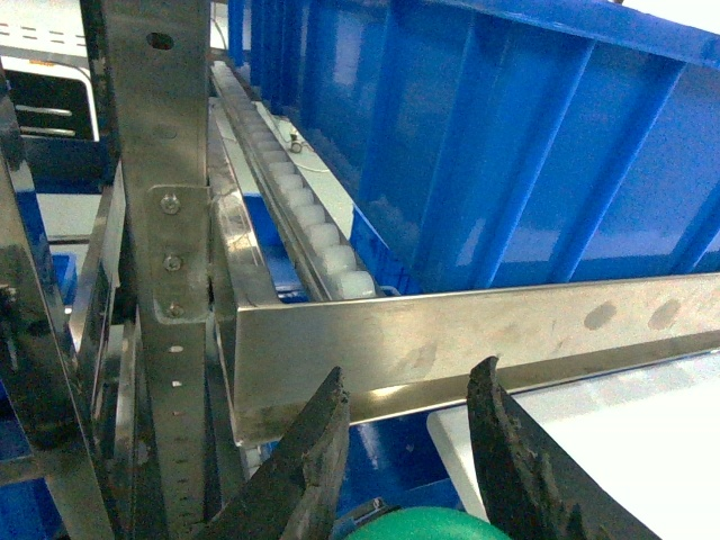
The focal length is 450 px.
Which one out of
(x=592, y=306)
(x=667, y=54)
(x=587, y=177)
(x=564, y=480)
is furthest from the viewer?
(x=592, y=306)

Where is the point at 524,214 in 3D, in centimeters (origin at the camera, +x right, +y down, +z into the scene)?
(8.6, -3.2, 24.5)

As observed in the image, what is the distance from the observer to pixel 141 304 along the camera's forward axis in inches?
12.69

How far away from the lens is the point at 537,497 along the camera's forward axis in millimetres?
66

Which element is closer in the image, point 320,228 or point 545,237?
point 545,237

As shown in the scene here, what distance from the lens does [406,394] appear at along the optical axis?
0.282 m

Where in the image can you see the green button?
(433, 524)

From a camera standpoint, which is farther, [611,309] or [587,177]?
[611,309]

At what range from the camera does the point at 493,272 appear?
253 millimetres

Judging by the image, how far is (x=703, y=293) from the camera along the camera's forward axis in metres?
0.347

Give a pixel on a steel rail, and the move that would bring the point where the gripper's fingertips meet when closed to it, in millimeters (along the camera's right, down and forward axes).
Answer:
[450, 339], offset (39, 15, 159)

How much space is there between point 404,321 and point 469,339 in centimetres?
5.3

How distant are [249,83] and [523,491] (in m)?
0.723

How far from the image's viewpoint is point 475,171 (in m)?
0.218

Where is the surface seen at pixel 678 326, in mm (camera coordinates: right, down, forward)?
(253, 44, 364)

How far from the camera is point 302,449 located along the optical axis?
0.073m

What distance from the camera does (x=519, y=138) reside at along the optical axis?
0.213 metres

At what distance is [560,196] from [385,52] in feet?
0.429

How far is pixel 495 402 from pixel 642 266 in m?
0.290
